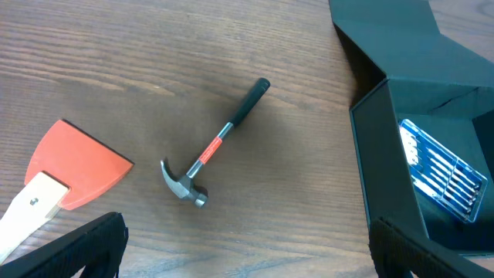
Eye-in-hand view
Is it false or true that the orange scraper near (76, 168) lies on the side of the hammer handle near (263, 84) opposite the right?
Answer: true
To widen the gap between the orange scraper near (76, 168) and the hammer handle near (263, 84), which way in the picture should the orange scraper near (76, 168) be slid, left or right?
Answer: left
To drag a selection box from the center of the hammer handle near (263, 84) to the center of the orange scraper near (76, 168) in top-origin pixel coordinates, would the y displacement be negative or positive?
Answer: positive
